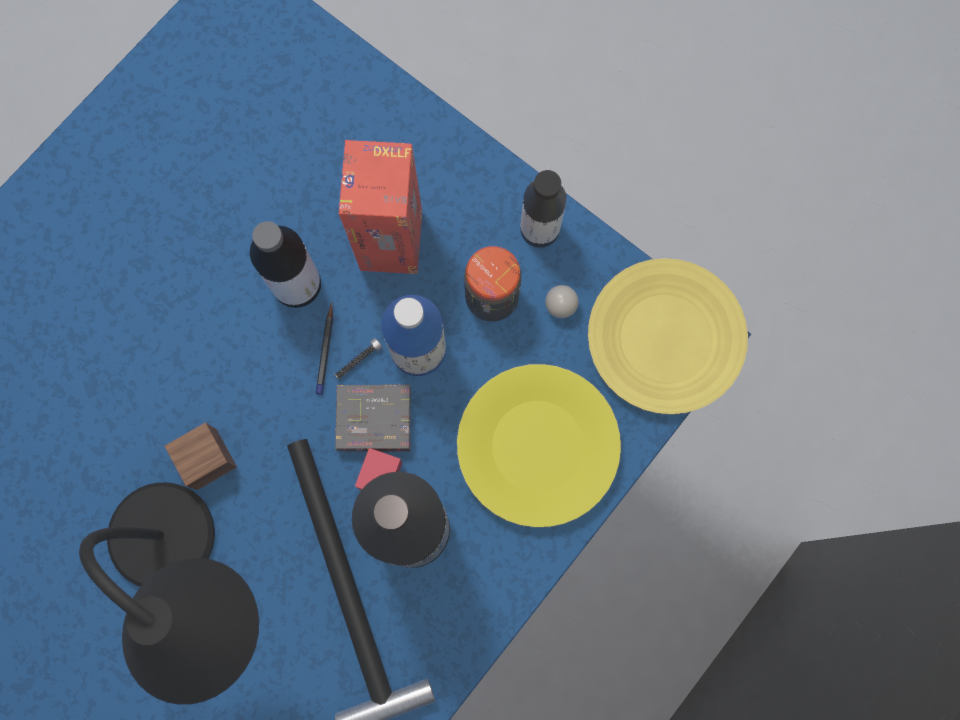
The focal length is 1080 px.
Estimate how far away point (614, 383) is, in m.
1.275
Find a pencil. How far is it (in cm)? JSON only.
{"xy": [324, 351], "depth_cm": 129.3}
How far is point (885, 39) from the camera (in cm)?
227.6
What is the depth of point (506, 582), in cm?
124.6
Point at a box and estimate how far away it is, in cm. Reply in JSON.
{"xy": [381, 205], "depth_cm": 111.9}
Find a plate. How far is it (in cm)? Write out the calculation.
Position in the image: (538, 445)
Edges: (481, 388), (596, 503)
Apparent span = √((596 - 481)² + (503 - 388)²) = 163 px
Physical span ≈ 19.1 cm
Distance = focal length × physical span / apparent span = 1080 × 19.1 / 163 = 126.6 cm
